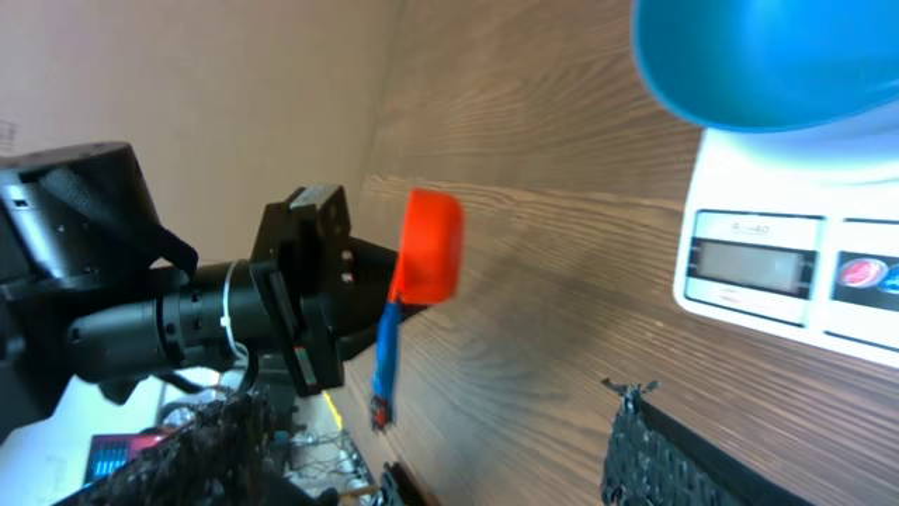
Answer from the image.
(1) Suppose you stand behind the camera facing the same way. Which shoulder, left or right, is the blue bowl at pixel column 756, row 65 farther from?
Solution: left
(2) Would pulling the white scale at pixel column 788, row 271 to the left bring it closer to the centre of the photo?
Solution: yes
